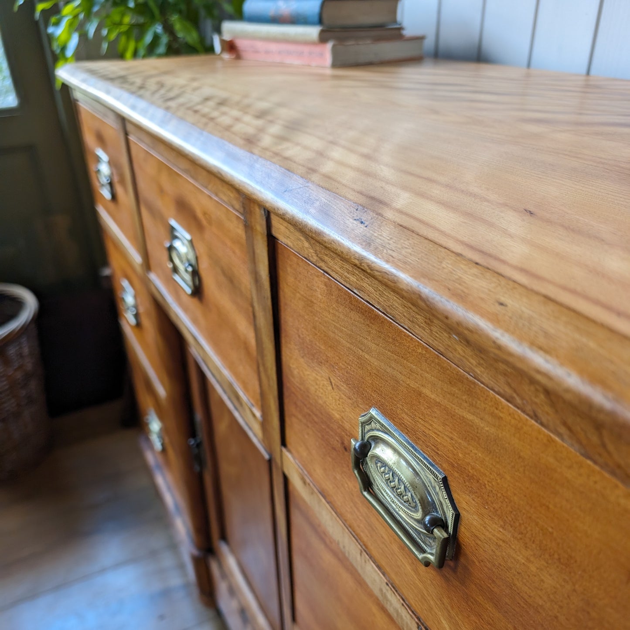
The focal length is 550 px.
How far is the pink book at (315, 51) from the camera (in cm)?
77.9
